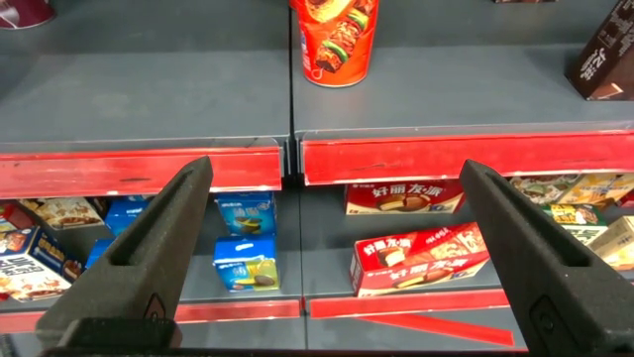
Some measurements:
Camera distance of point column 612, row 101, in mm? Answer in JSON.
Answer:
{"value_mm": 337}
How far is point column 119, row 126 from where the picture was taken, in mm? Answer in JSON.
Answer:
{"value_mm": 298}
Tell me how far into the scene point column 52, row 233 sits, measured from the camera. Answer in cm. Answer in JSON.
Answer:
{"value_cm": 55.6}
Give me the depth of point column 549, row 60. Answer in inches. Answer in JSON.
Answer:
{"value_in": 15.0}
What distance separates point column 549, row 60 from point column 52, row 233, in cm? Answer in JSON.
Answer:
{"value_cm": 78.8}
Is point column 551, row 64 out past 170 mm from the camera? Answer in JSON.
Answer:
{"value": true}
